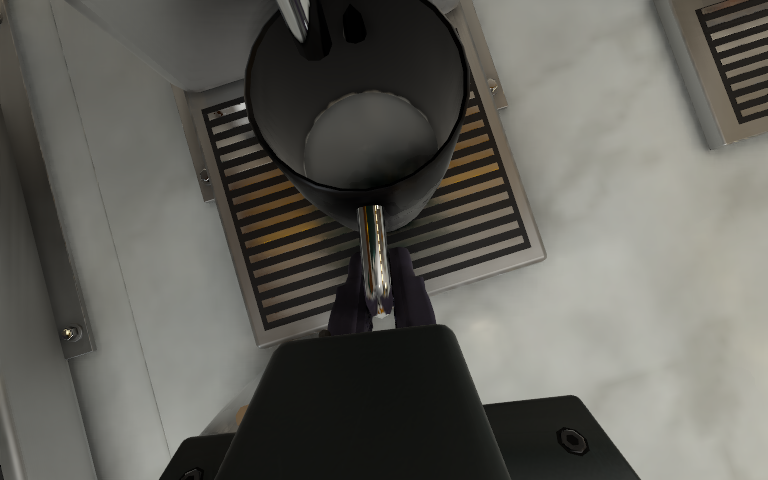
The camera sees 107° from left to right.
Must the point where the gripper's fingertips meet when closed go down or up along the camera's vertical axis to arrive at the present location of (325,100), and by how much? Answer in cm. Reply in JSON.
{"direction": "up", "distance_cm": 9.2}

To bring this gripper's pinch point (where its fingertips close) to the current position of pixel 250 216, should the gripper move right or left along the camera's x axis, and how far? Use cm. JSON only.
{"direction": "left", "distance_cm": 9.5}

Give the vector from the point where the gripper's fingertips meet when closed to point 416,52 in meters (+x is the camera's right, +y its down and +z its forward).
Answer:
(0.016, -0.094, -0.044)

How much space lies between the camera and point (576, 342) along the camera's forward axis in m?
0.23

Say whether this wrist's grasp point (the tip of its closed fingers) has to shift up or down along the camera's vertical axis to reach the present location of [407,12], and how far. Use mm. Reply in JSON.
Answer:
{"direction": "up", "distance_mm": 97}

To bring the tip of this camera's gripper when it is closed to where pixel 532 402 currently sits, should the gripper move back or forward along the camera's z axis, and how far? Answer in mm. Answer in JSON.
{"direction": "back", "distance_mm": 112}

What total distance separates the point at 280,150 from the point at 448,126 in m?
0.08

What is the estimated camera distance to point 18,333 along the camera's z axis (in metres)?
0.21

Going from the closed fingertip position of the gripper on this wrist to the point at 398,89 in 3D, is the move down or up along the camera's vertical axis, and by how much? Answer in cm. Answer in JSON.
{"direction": "up", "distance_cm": 9.8}

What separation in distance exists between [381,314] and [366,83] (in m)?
0.13

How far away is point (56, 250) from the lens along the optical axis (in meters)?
0.24

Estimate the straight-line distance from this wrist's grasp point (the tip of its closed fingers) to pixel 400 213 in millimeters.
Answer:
46

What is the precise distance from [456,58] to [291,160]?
8.8 cm

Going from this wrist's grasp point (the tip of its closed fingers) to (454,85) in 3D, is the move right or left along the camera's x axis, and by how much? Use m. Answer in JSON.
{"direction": "right", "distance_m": 0.029}

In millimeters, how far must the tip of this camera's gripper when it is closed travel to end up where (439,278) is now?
56

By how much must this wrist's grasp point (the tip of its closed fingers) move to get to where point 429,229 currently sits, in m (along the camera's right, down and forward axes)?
(0.034, -0.021, 0.036)

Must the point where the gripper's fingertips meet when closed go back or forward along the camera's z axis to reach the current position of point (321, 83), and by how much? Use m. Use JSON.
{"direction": "back", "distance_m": 0.021}

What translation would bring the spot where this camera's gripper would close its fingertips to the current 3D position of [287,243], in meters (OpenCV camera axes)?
(-0.068, -0.011, 0.038)

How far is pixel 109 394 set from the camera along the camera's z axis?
239 millimetres

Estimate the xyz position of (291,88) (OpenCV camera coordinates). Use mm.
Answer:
(-42, -69, 131)
